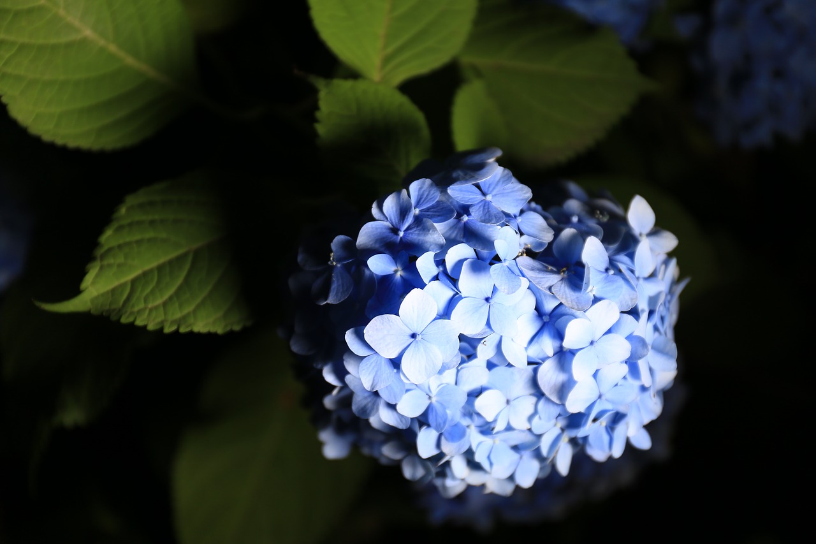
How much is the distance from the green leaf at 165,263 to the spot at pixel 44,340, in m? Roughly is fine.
Around 0.11 m
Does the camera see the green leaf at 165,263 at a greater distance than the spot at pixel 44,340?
No
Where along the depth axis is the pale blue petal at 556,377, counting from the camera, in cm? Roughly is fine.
Around 36 cm
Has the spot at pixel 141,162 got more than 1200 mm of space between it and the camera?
No
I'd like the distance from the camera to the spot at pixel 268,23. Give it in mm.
Around 524 mm
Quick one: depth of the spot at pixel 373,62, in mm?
Around 436 mm
